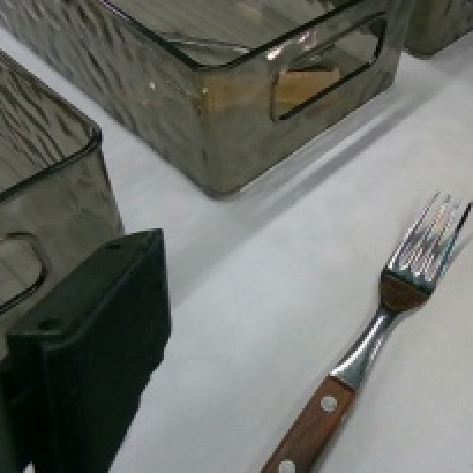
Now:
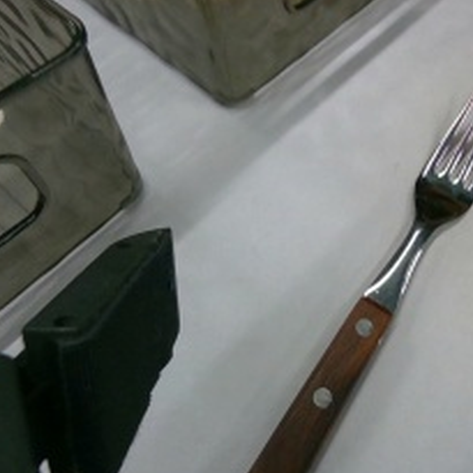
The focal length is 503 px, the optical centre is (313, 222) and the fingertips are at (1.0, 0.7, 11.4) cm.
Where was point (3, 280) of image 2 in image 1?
out of view
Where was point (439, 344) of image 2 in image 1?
[399, 423]
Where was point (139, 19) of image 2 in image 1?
[143, 121]
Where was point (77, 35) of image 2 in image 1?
[94, 137]
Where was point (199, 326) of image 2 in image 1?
[175, 398]
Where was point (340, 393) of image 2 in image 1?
[304, 465]
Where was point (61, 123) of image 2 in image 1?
[66, 209]
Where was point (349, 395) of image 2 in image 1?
[313, 468]
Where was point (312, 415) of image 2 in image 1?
out of view
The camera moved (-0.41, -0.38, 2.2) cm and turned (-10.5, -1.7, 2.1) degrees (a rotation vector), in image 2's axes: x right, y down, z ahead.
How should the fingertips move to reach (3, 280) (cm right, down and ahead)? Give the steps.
Match in image 1: out of view, so can't triangulate
Depth by eye ≈ 16.3 cm
Right of the camera ≈ -10.2 cm
Down from the camera ≈ 1.9 cm
From the fingertips = (right, down, depth) - fingertips = (-10.2, 1.9, 16.3) - (1.0, 0.7, 11.4) = (-11.2, 1.2, 4.9) cm
If I closed now, would that point be between the fingertips? no
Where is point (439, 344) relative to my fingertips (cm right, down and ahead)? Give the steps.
Match in image 1: (399, 423)
Lens distortion: small
With the camera's turn undone = (399, 423) rotated by (10.5, 1.7, -2.1) degrees = (415, 320)
Shift in x = 415 - 439 = -24 px
Pixels from centre = 415 - 313 = 102 px
Depth = (focal length * move right - pixels from centre * move ahead) / shift = (503 * (-0.41) - 102 * 2.2) / (-24) = (-206.23 - 224.4) / (-24) = -430.63 / (-24) = 17.9 cm
Right of the camera = (x - centre x) * depth / focal length = (439 - 313) * 17.9 / 503 = 4.5 cm
Down from the camera = (y - centre y) * depth / focal length = (344 - 222) * 17.9 / 503 = 4.3 cm
From the fingertips = (right, down, depth) - fingertips = (4.5, 4.3, 17.9) - (1.0, 0.7, 11.4) = (3.5, 3.6, 6.5) cm
If I closed now, would that point be between the fingertips? no
